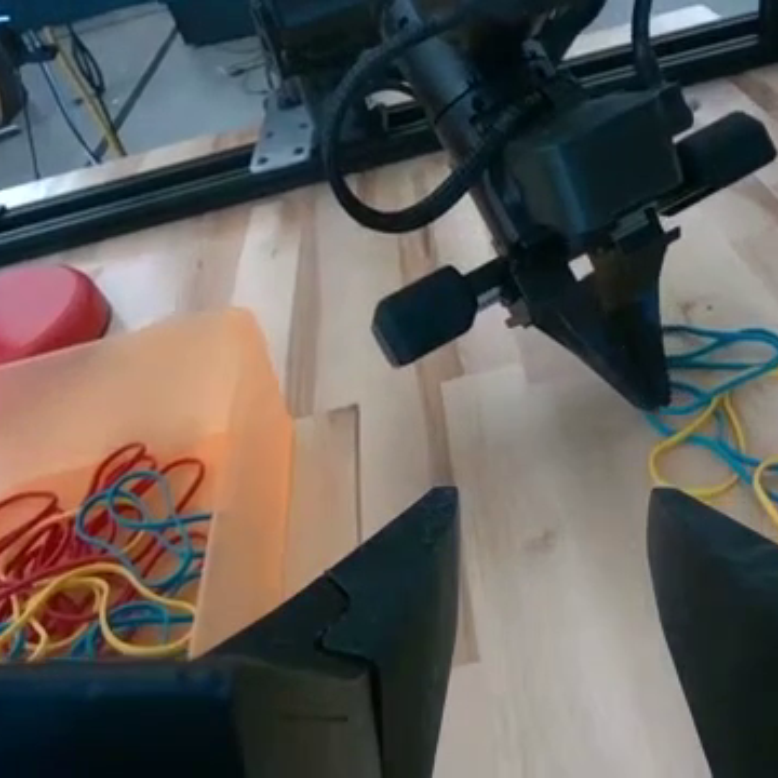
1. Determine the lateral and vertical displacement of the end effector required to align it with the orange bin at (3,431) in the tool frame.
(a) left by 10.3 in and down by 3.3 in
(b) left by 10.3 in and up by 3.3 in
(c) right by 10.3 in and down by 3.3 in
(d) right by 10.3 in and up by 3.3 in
a
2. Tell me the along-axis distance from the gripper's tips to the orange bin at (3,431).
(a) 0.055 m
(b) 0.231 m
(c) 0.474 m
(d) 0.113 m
b
